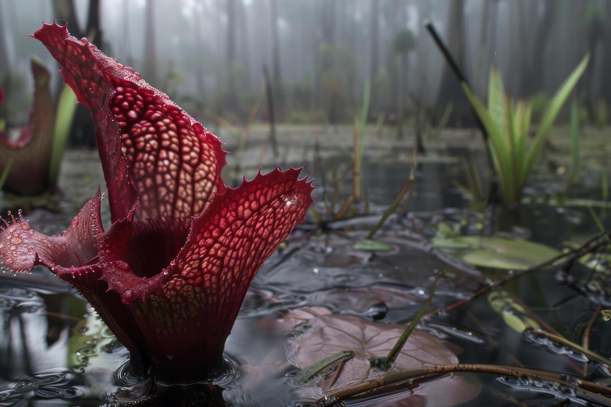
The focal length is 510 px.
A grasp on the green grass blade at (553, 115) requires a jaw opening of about 1.6 cm.
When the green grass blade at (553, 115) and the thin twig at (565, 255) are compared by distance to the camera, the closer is the thin twig.
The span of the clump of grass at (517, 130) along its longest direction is 22.5 cm.
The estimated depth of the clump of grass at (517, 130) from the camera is 69.9 cm.
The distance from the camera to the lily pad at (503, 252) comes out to 48.9 cm.
